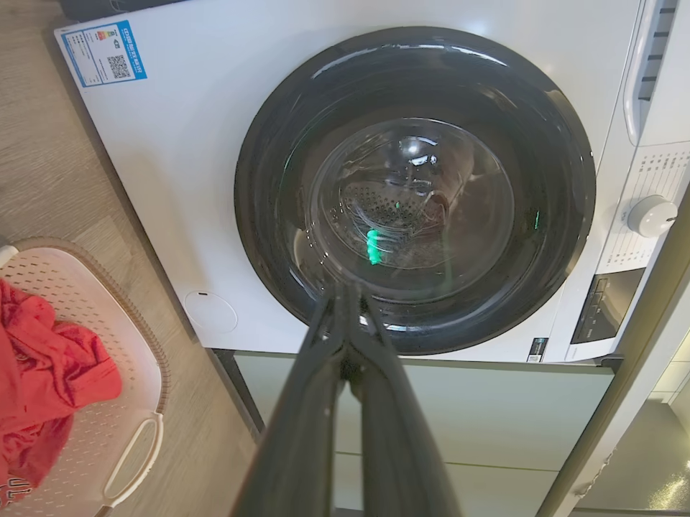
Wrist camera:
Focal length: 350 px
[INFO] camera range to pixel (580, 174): 0.38 m
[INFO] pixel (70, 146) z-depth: 0.50 m
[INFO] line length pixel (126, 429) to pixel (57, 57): 0.52 m
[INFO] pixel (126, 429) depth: 0.46 m
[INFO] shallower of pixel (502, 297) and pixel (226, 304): Pixel (502, 297)
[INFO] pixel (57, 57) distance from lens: 0.48 m
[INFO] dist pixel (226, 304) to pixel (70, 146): 0.35 m
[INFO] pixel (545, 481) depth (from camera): 0.89 m
